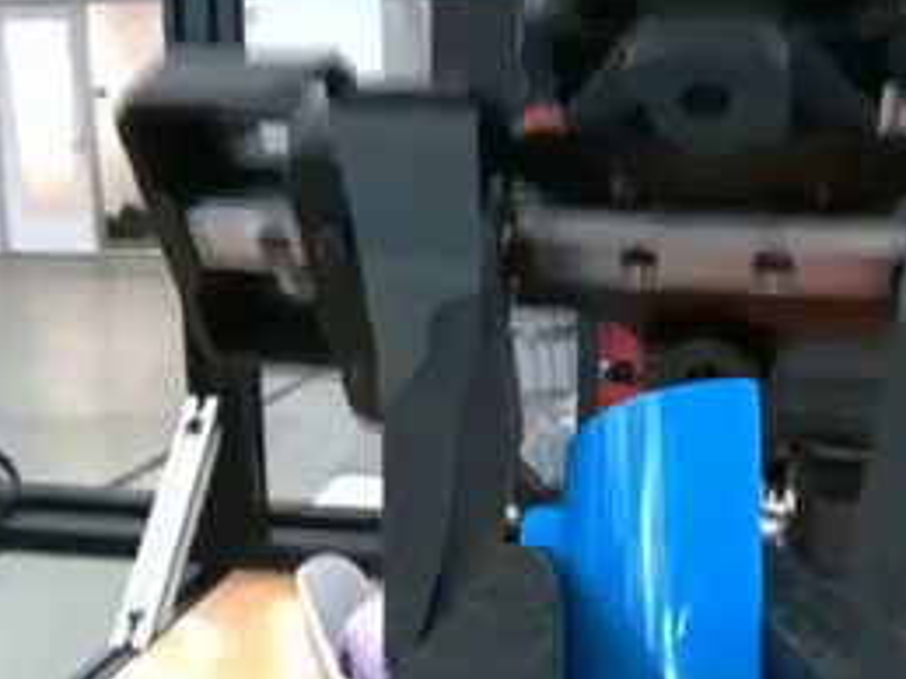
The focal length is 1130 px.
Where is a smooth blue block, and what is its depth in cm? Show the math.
Location: (652, 544)
Endpoints: (562, 572), (761, 567)
Apparent size = sqrt((761 - 562)^2 + (572 - 567)^2) = 199 px
Actual size ≈ 1.7 cm
Depth = focal length * actual size / apparent size = 1130 * 1.7 / 199 = 9.7 cm
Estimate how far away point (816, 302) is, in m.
0.178
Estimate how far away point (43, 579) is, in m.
2.747
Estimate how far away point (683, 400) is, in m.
0.100
